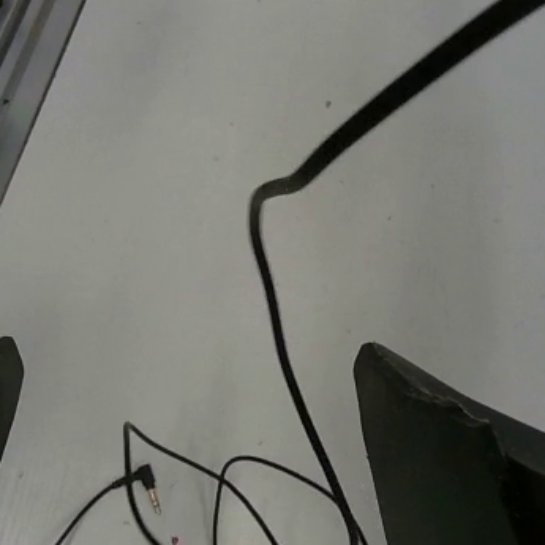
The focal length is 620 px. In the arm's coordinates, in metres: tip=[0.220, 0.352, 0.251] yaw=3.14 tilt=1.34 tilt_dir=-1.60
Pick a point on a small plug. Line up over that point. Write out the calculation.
Small plug: pixel (142, 473)
Spot straight below the gripper: (146, 490)
Gap right in the image ≈ -0.003 m
Gap up in the image ≈ 0.009 m
Image right, in the arm's axes = (cos(yaw), sin(yaw)) = (cos(3.14), sin(3.14)) = (-1.000, 0.002)
Image up, in the arm's axes = (-sin(yaw), cos(yaw)) = (-0.002, -1.000)
Move = gap right * image right + gap up * image up = -0.003 * (-1.000, 0.002) + 0.009 * (-0.002, -1.000) = (0.003, -0.009) m
Target = tip + move = (0.220, 0.352) + (0.003, -0.009) = (0.223, 0.343) m
Length of the move = sqrt(0.003^2 + (-0.009)^2) = 0.009 m
Lined up to begin with (within 0.02 m)? 0.009 < 0.02, so yes
